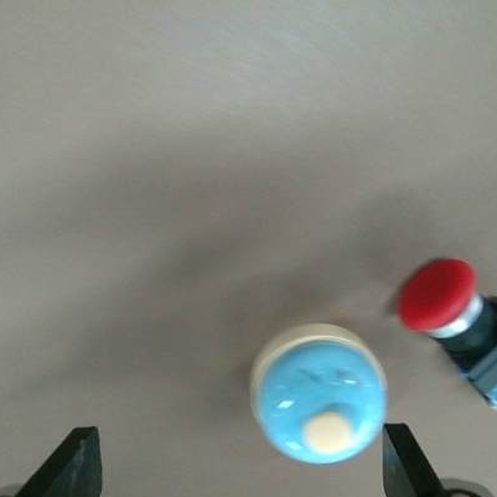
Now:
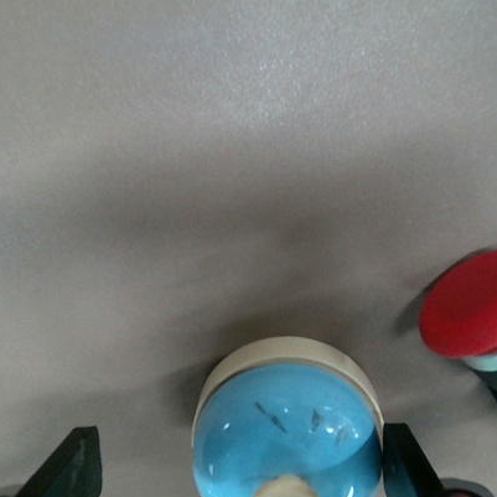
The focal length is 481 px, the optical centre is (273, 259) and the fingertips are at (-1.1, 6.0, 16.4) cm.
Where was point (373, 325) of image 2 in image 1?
[366, 312]
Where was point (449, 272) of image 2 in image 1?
[413, 274]
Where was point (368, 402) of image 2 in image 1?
[370, 362]
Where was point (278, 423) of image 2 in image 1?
[315, 379]
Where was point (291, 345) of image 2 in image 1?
[315, 329]
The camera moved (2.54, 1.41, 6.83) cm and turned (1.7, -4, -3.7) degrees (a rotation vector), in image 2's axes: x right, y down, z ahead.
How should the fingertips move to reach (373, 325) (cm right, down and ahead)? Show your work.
Same point in image 1: (366, 312)
Lens distortion: small
With the camera's turn undone = (366, 312) rotated by (-1.7, 4, 3.7) degrees = (398, 335)
Parallax in x = 398 - 373 = 25 px
Pixels from centre = 398 - 273 = 125 px
Depth = (focal length × move right - pixels from centre × move ahead) / parallax = (481 × 2.54 - 125 × 6.83) / 25 = (1221.74 - 853.75) / 25 = 367.99 / 25 = 14.7 cm
Right of the camera = (x - centre x) × depth / focal length = (373 - 273) × 14.7 / 481 = 3.1 cm
Down from the camera = (y - centre y) × depth / focal length = (325 - 259) × 14.7 / 481 = 2.0 cm
Offset = (right, down, depth) - fingertips = (3.1, 2.0, 14.7) - (-1.1, 6.0, 16.4) = (4.2, -4.0, -1.7) cm
If I closed now, would that point be between the fingertips? no
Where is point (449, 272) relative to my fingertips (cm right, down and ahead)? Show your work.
Same point in image 1: (413, 274)
Lens distortion: small
With the camera's turn undone = (413, 274) rotated by (-1.7, 4, 3.7) degrees = (449, 299)
Parallax in y = 299 - 272 = 27 px
Pixels from centre = 299 - 259 = 40 px
Depth = (focal length × move down - pixels from centre × move ahead) / parallax = (481 × 1.41 - 40 × 6.83) / 27 = (678.21 - 273.2) / 27 = 405.01 / 27 = 15.0 cm
Right of the camera = (x - centre x) × depth / focal length = (449 - 273) × 15.0 / 481 = 5.5 cm
Down from the camera = (y - centre y) × depth / focal length = (272 - 259) × 15.0 / 481 = 0.4 cm
Offset = (right, down, depth) - fingertips = (5.5, 0.4, 15.0) - (-1.1, 6.0, 16.4) = (6.6, -5.6, -1.4) cm
If I closed now, would that point be between the fingertips? no
